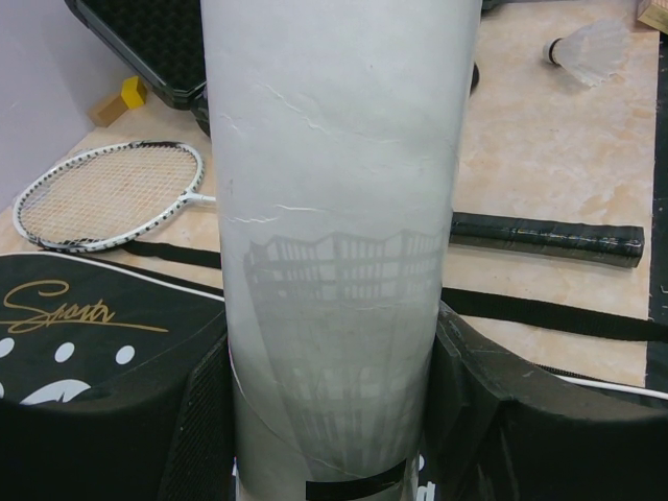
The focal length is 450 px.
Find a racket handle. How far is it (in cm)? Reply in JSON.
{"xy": [599, 244], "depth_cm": 32.6}
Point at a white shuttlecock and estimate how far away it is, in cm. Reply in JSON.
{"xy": [587, 52], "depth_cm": 46.6}
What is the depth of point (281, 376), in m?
0.094
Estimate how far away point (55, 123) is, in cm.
61.8
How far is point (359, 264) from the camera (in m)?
0.085
